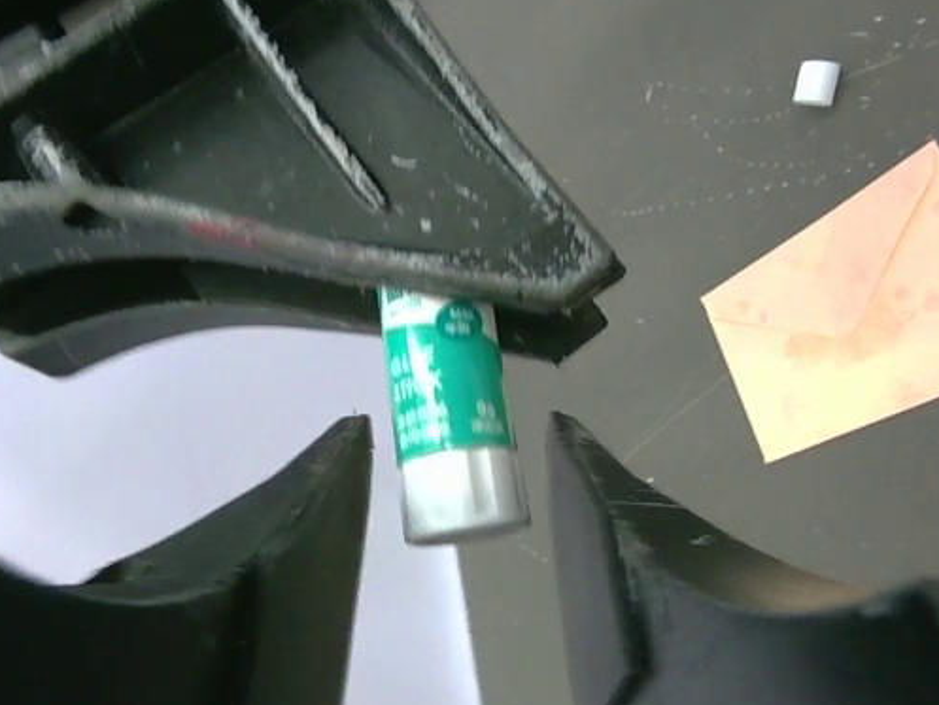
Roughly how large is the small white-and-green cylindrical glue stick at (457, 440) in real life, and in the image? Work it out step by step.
True size ≈ 3.7 cm
Opposite edges: (442, 298), (468, 537)
Apparent size = √((468 − 442)² + (537 − 298)²) = 240 px
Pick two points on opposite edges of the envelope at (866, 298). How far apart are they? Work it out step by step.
True size ≈ 11.0 cm
Opposite edges: (832, 211), (909, 406)
Apparent size = √((909 − 832)² + (406 − 211)²) = 210 px
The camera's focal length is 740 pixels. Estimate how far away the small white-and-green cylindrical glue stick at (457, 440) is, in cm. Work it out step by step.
Depth = focal length × true size ÷ apparent size = 740 × 3.7 ÷ 240 = 11.4 cm
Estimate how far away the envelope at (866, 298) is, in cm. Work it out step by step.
Depth = focal length × true size ÷ apparent size = 740 × 11.0 ÷ 210 = 38.8 cm
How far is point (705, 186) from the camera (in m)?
0.480
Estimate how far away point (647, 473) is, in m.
0.526
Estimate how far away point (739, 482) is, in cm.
45.6
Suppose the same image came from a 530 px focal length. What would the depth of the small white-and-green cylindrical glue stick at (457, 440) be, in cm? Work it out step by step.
Depth = focal length × true size ÷ apparent size = 530 × 3.7 ÷ 240 = 8.2 cm
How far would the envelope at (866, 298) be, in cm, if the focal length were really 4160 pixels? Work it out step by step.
Depth = focal length × true size ÷ apparent size = 4160 × 11.0 ÷ 210 = 217.9 cm
